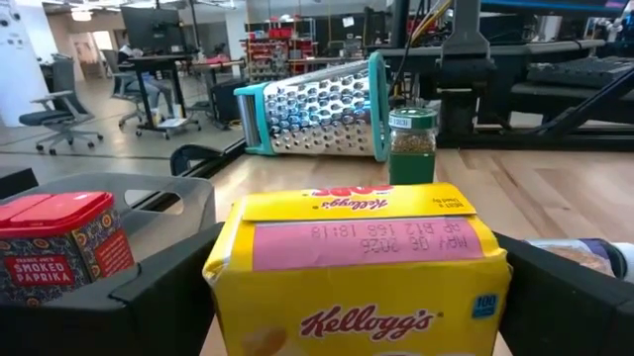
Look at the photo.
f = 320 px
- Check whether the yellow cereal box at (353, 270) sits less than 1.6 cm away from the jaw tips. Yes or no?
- No.
